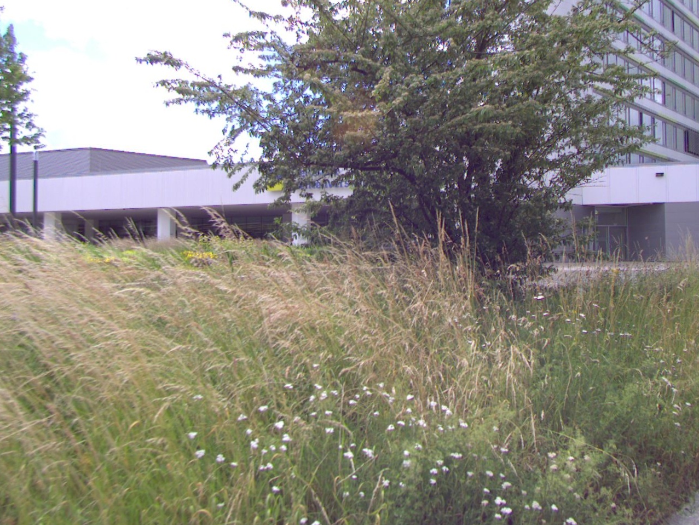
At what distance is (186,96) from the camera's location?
684cm

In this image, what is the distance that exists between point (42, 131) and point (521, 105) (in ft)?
31.9

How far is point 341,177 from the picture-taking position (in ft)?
30.5

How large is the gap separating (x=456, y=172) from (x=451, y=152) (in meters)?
0.27

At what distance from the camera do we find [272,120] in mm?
6656

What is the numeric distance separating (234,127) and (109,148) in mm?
46807

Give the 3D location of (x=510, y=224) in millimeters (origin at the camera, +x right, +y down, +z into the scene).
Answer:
(2342, -533, 7794)

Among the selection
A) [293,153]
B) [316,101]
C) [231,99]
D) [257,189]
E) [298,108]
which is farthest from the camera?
[257,189]

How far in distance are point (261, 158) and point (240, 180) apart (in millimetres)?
1106

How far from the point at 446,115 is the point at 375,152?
1.26 metres

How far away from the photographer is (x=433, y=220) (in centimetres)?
867

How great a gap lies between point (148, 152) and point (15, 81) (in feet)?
143

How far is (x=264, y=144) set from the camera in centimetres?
781

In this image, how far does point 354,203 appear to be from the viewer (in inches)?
366

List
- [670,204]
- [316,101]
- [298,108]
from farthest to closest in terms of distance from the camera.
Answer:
[670,204], [298,108], [316,101]

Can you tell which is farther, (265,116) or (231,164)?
(231,164)

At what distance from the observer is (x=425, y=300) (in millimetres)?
5392

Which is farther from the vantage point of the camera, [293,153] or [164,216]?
[164,216]

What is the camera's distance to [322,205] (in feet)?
32.6

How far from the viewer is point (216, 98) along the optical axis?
22.3 feet

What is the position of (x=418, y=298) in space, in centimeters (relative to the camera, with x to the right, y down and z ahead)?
(63, 31, 496)

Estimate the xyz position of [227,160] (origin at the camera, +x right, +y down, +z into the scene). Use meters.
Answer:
(-1.80, -1.46, 8.05)

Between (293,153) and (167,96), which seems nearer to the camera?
(167,96)
